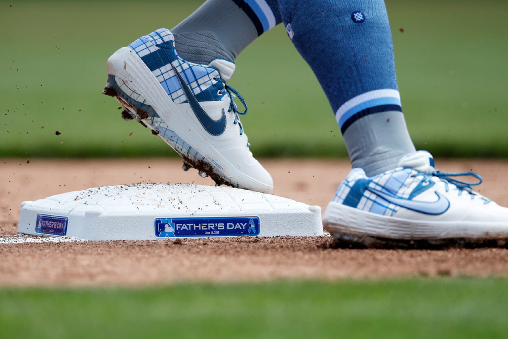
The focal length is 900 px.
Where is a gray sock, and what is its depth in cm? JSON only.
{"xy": [378, 141], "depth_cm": 114.2}
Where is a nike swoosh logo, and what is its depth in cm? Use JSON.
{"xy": [417, 205], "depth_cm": 112.7}
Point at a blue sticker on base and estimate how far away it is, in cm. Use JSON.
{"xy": [207, 226], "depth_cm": 137.0}
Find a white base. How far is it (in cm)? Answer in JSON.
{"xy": [172, 209], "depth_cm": 137.1}
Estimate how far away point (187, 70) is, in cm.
142.3
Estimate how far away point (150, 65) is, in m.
1.407
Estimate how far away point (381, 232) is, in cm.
114.2
